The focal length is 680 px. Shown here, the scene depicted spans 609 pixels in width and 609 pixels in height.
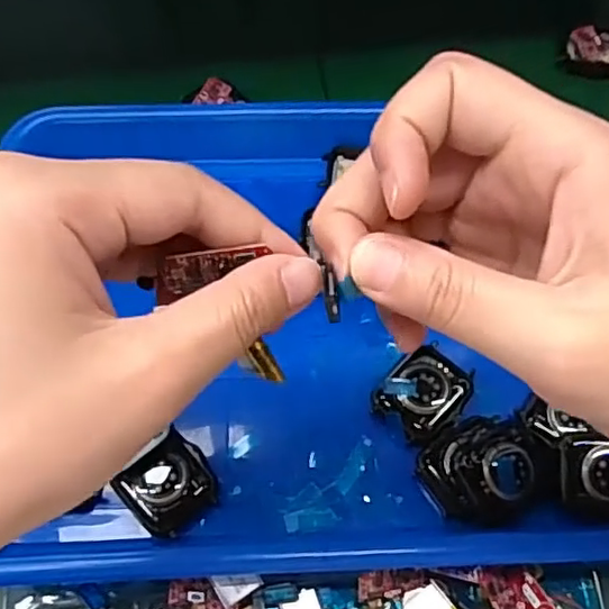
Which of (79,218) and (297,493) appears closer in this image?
(79,218)

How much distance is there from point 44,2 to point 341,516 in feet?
4.294

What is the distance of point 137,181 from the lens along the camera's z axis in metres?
0.154

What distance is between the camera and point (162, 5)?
3.970 feet

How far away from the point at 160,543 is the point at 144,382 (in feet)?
0.554

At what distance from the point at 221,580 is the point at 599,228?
206 millimetres

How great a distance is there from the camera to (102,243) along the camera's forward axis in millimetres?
149

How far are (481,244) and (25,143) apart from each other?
270 millimetres

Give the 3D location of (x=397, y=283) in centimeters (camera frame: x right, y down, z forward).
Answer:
(2.3, -0.5, 17.2)

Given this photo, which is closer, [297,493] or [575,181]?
[575,181]

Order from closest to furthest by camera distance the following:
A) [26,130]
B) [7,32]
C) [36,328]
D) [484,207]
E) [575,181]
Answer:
[36,328], [575,181], [484,207], [26,130], [7,32]

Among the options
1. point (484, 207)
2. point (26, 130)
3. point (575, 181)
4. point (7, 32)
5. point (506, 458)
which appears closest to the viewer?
point (575, 181)

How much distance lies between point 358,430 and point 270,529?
61 mm

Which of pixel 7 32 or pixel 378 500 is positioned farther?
pixel 7 32

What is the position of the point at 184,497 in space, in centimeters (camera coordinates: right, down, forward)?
(-5.3, 8.5, 29.6)

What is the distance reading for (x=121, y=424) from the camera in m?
0.142

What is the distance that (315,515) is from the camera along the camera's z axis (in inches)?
11.53

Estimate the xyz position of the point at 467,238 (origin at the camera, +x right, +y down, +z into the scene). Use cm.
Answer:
(4.7, -1.9, 19.8)

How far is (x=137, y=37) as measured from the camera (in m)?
1.259

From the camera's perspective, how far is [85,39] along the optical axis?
1344 millimetres

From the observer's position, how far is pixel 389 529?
292mm

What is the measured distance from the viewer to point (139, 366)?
0.144 meters

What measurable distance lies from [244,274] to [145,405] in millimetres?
41
